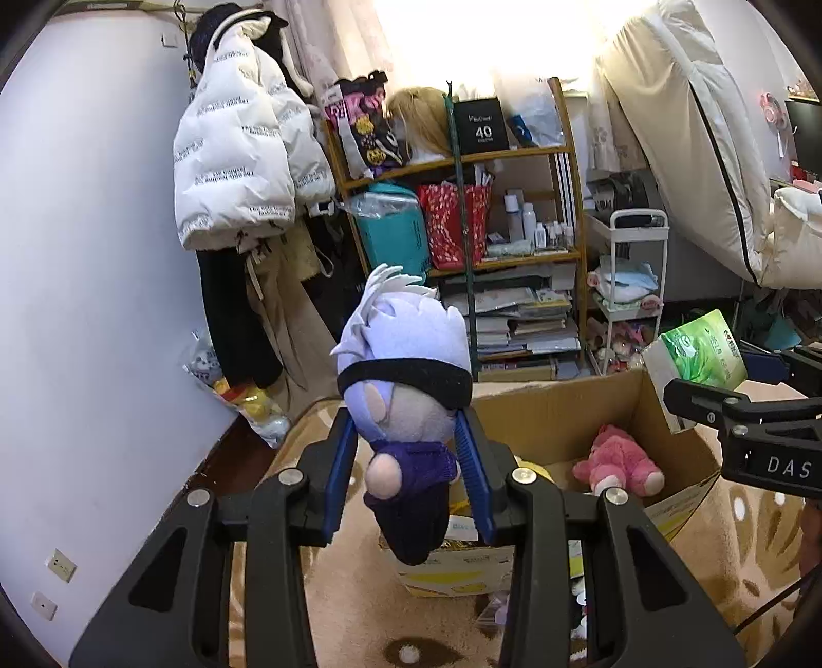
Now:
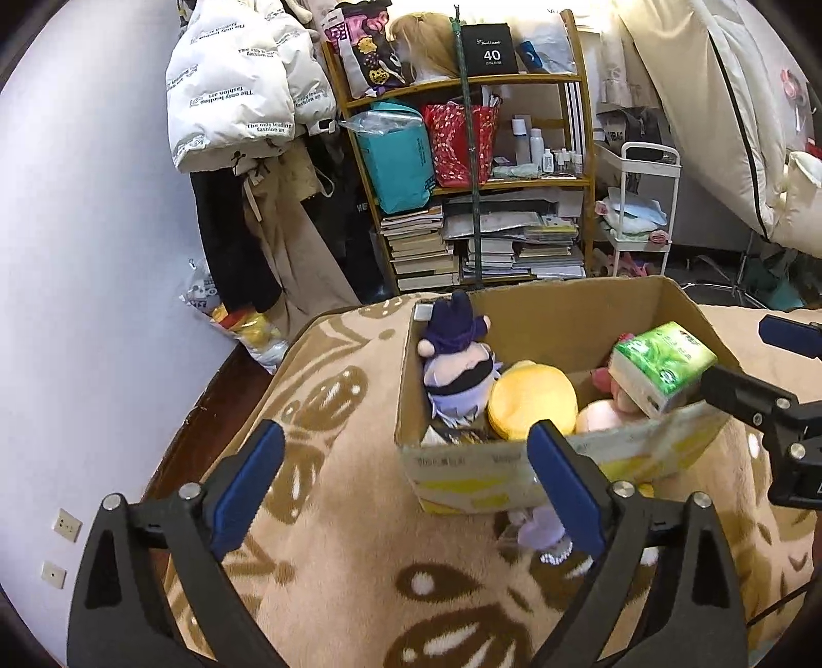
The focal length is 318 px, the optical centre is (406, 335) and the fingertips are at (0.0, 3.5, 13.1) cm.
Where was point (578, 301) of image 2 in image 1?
[561, 402]
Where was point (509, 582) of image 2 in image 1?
[488, 654]
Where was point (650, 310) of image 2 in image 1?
[631, 402]
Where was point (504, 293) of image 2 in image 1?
[488, 401]
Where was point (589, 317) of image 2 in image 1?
[570, 416]
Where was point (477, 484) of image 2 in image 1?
[455, 576]
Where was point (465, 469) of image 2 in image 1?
[441, 566]
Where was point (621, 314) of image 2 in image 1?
[602, 409]
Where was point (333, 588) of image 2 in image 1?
[327, 654]
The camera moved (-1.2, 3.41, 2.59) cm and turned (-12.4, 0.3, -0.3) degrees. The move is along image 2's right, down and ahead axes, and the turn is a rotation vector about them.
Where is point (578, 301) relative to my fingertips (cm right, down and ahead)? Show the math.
Match in image 1: (561, 402)
Lens distortion: too large to triangulate
Estimated depth ≈ 24.5 cm
Right of the camera ≈ 14.9 cm
Down from the camera ≈ -2.9 cm
From the fingertips = (right, down, depth) − fingertips = (14.9, -2.9, 24.5) − (0.0, 3.5, 13.1) = (14.9, -6.4, 11.4) cm
Between the fingers? no
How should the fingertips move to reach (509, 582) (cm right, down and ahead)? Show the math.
Match in image 1: (488, 654)
Lens distortion: too large to triangulate
Estimated depth ≈ 16.7 cm
Right of the camera ≈ 7.4 cm
Down from the camera ≈ 17.7 cm
From the fingertips = (right, down, depth) − fingertips = (7.4, 17.7, 16.7) − (0.0, 3.5, 13.1) = (7.4, 14.2, 3.6) cm
Between the fingers? no
